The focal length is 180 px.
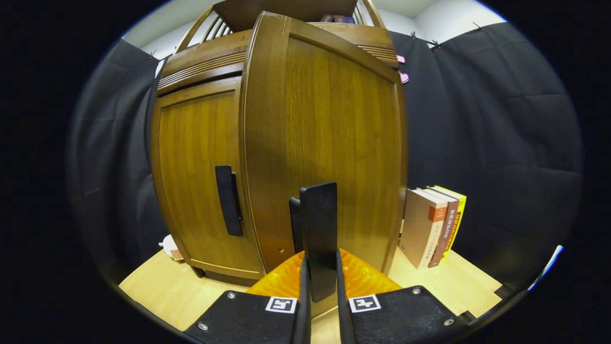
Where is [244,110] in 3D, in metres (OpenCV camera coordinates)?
(-0.052, -0.058, 0.131)

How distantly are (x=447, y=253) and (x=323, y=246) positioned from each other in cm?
60.3

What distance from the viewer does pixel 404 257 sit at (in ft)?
1.670

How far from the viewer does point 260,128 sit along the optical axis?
0.469 ft

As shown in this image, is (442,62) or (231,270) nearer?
(231,270)

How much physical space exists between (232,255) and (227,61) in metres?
0.495

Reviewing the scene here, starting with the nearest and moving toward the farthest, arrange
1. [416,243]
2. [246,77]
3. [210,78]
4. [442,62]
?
[246,77] < [210,78] < [416,243] < [442,62]

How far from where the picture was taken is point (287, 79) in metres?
0.152

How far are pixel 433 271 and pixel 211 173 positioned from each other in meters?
0.713

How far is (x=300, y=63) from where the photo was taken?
157 millimetres

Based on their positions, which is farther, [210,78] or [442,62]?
[442,62]

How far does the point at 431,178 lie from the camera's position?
2.759 feet

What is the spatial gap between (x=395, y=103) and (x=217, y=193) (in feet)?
1.296

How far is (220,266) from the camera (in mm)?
369

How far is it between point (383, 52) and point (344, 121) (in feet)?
0.777

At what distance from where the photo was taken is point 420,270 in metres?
0.408

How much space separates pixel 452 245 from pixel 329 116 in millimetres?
1237

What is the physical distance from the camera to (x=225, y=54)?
0.266 meters

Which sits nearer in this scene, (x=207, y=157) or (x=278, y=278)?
(x=278, y=278)

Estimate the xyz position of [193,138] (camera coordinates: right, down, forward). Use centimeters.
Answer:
(-22.9, -7.5, 30.0)

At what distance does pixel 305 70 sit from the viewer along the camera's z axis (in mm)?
164

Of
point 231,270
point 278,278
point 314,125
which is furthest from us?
point 231,270

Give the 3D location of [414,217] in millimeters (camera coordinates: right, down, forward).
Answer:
(363, 177, 487)
